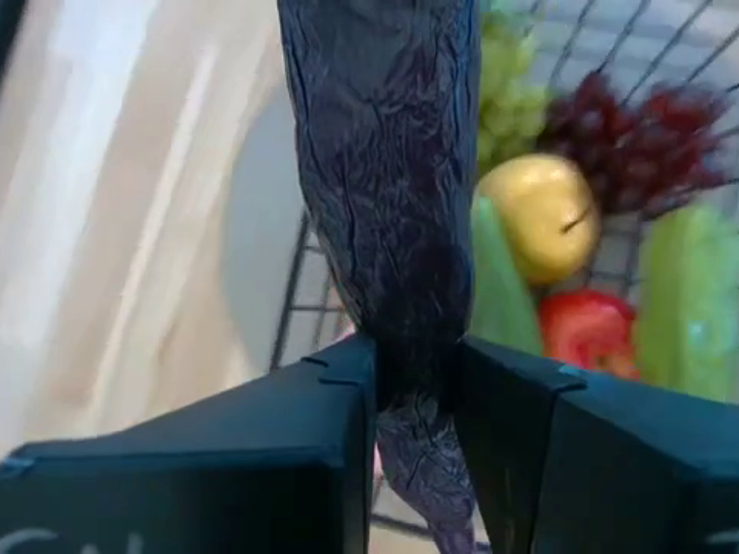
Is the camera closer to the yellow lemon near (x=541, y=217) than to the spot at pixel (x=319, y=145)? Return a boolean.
false
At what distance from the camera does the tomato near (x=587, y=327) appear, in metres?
0.259 m
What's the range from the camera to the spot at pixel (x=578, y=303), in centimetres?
26.5 cm
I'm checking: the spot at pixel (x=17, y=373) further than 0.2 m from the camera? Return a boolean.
true
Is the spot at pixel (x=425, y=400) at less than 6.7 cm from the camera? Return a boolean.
false
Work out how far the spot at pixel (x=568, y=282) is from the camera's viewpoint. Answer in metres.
0.323 m
